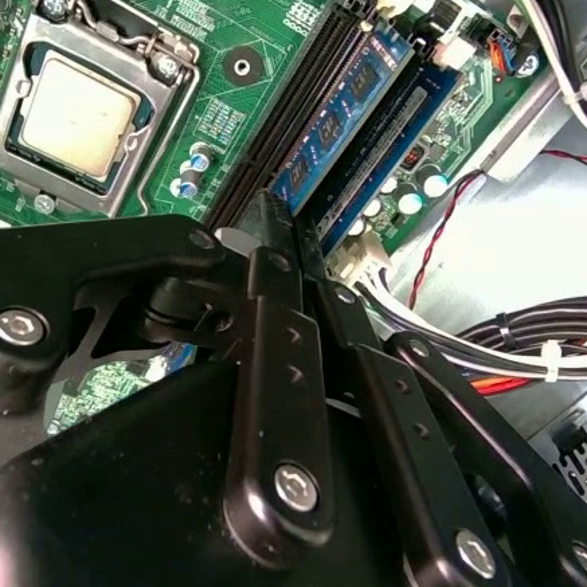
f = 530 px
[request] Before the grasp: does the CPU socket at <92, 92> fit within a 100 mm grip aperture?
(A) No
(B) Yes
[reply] B
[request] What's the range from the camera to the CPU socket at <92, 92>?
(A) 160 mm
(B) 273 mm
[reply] A
